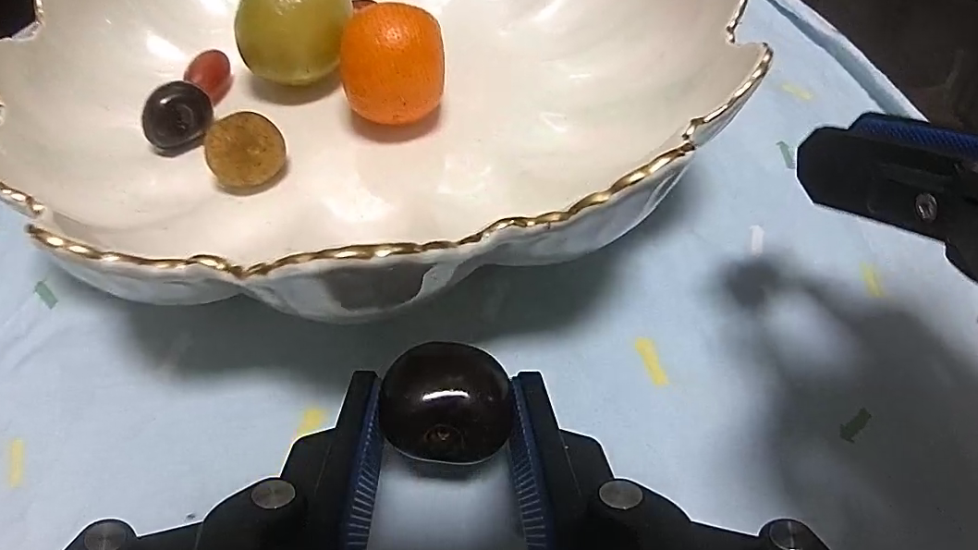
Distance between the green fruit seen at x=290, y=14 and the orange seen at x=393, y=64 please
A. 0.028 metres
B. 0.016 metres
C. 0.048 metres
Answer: C. 0.048 metres
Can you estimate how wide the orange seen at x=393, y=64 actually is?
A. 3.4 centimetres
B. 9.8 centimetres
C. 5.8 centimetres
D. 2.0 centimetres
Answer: A. 3.4 centimetres
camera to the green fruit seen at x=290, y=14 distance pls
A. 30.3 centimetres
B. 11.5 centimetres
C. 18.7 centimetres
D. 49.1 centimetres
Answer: C. 18.7 centimetres
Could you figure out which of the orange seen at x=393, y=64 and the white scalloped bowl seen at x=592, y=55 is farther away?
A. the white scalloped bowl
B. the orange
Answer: A. the white scalloped bowl
